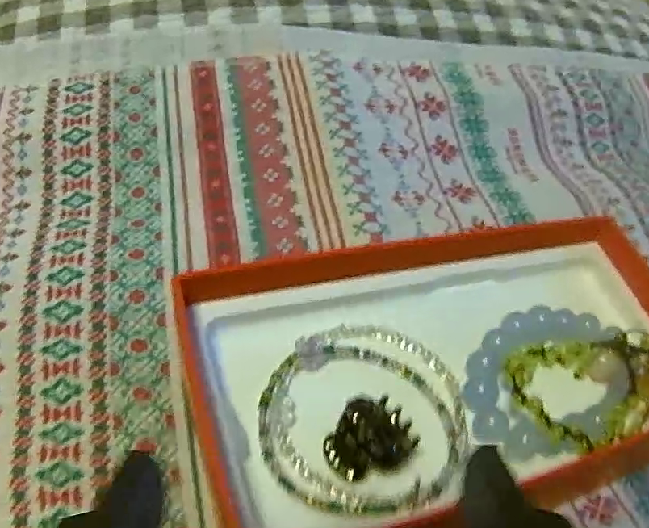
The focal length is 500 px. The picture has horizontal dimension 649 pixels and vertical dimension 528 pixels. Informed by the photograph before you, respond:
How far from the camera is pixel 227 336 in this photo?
7.74 inches

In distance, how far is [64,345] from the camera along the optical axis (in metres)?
0.226

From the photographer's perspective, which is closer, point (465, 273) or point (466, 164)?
point (465, 273)

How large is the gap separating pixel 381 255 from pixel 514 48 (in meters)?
0.273

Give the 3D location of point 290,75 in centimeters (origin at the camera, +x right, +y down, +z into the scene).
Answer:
(-2.0, -11.4, 33.8)

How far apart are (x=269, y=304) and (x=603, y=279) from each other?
0.145m

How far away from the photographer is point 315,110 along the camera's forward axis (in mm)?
329

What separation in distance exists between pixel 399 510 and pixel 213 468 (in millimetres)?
57

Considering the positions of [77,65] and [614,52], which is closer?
[77,65]

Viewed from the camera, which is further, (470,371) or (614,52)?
(614,52)

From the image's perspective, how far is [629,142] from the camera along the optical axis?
37.7cm

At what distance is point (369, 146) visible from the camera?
1.061 ft

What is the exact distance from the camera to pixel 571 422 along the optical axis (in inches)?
7.41

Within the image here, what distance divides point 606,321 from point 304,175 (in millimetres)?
168

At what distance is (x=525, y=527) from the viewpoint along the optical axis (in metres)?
0.081

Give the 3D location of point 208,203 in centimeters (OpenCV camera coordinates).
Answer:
(-5.8, -3.1, 28.6)

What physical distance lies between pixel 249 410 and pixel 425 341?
0.226 feet

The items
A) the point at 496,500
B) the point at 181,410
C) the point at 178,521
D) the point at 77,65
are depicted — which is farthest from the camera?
the point at 77,65

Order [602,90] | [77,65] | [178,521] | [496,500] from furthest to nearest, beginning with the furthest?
[602,90] → [77,65] → [178,521] → [496,500]

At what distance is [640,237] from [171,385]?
275 millimetres

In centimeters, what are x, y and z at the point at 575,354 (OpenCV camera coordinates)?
(9.7, 3.4, 20.8)

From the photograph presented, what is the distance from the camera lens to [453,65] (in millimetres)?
374

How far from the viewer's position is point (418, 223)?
0.297m
